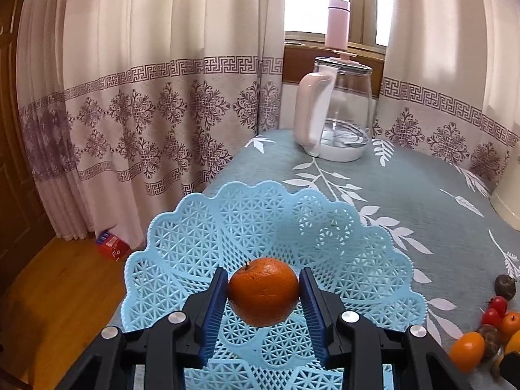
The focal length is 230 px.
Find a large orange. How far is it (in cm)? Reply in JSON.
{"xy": [265, 288], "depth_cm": 10.7}
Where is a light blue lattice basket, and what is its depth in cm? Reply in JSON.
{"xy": [263, 386], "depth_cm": 12.5}
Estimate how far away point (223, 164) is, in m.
0.693
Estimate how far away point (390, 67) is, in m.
0.407
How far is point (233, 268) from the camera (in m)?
0.210
